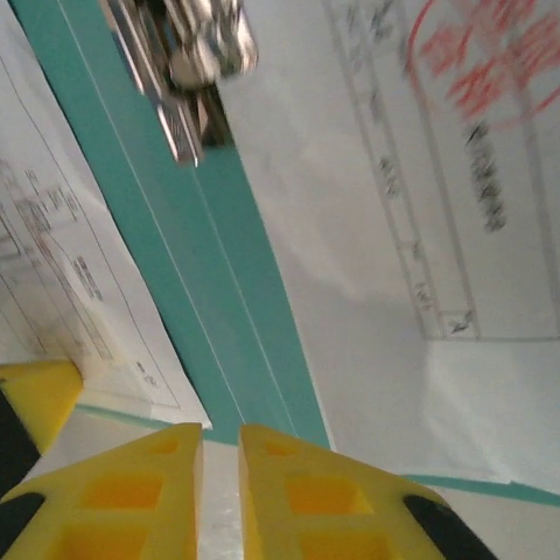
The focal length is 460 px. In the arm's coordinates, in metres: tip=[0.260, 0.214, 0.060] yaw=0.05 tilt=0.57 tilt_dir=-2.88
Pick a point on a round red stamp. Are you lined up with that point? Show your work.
Round red stamp: pixel (495, 61)
Spot straight below the gripper: (309, 326)
Offset right in the picture ≈ 0.026 m
Offset up in the picture ≈ 0.069 m
Picture right, in the arm's axes = (cos(yaw), sin(yaw)) = (cos(0.05), sin(0.05)) = (0.999, 0.050)
Picture up, in the arm's axes = (-sin(yaw), cos(yaw)) = (-0.050, 0.999)
Move = offset right * picture right + offset up * picture up = 0.026 * (0.999, 0.050) + 0.069 * (-0.050, 0.999) = (0.023, 0.070) m
Goal = tip + move = (0.260, 0.214) + (0.023, 0.070) = (0.283, 0.284) m
Length of the move = sqrt(0.023^2 + 0.070^2) = 0.074 m
Lined up (within 0.02 m)? 0.074 >= 0.02, so no
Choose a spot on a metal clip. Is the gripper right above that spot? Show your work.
Metal clip: pixel (182, 46)
Spot straight below the gripper: (309, 326)
Offset right in the picture ≈ -0.038 m
Offset up in the picture ≈ 0.067 m
Picture right, in the arm's axes = (cos(yaw), sin(yaw)) = (cos(0.05), sin(0.05)) = (0.999, 0.050)
Picture up, in the arm's axes = (-sin(yaw), cos(yaw)) = (-0.050, 0.999)
Move = offset right * picture right + offset up * picture up = -0.038 * (0.999, 0.050) + 0.067 * (-0.050, 0.999) = (-0.041, 0.065) m
Goal = tip + move = (0.260, 0.214) + (-0.041, 0.065) = (0.219, 0.279) m
Length of the move = sqrt((-0.041)^2 + 0.065^2) = 0.077 m
Lined up (within 0.02 m)? 0.077 >= 0.02, so no
